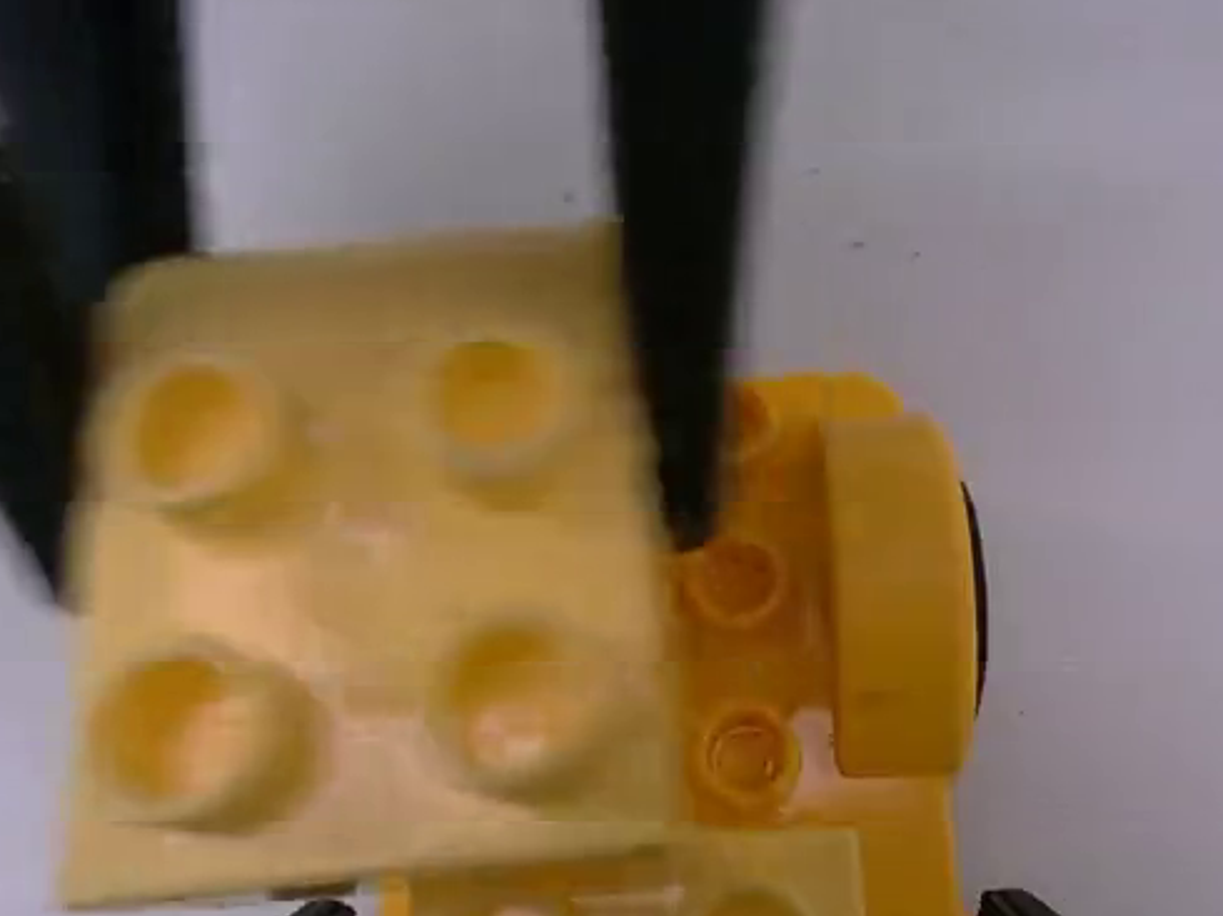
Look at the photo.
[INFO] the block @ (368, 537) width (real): 32 millimeters.
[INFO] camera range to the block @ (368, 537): 54 millimeters.
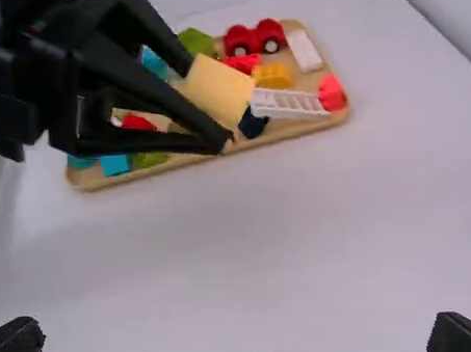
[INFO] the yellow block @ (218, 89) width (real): 33 millimeters.
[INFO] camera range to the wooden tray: 530 millimeters.
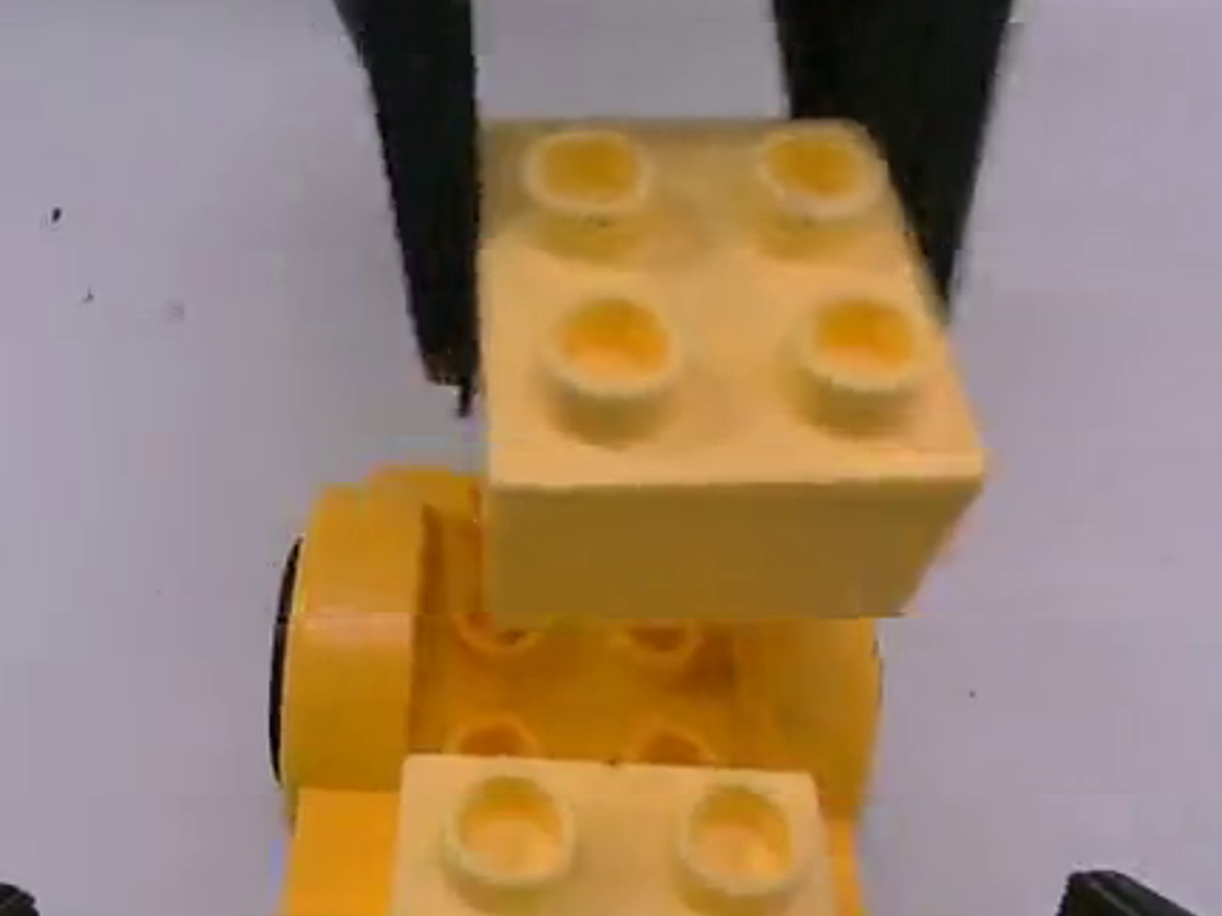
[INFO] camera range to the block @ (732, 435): 71 millimeters.
